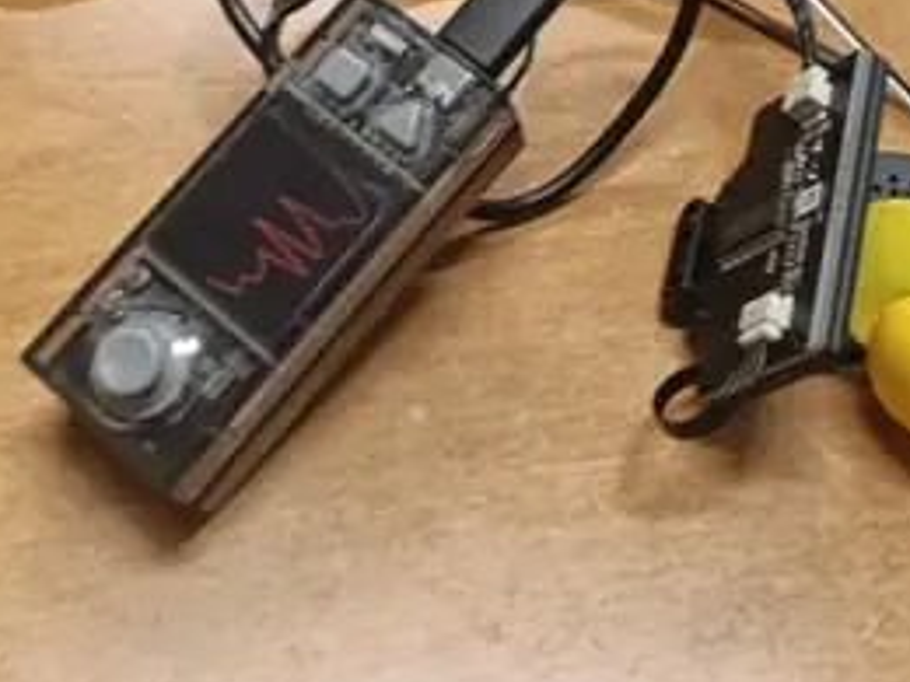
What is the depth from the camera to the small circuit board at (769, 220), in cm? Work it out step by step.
Edges: (870, 51), (670, 434)
True size parallel to the image plane: about 7.9 cm
Apparent size = sqrt((870 - 670)^2 + (434 - 51)^2) = 432 px
Focal length: about 1570 px
Distance = focal length * true size / apparent size = 1570 * 7.9 / 432 = 28.7 cm
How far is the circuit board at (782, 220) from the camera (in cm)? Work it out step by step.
Edges: (874, 54), (672, 434)
True size parallel to the image plane: about 7.9 cm
Apparent size = sqrt((874 - 672)^2 + (434 - 54)^2) = 430 px
Distance = focal length * true size / apparent size = 1570 * 7.9 / 430 = 28.8 cm
